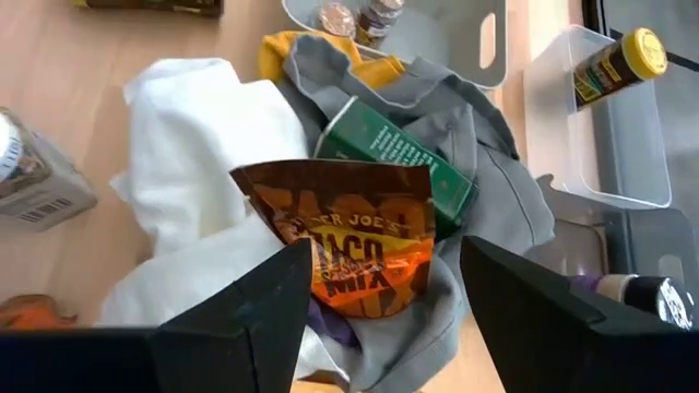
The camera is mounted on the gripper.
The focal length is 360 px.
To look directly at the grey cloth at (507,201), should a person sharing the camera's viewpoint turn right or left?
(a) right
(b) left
(a)
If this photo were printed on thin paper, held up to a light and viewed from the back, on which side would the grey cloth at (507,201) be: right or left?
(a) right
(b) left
(b)
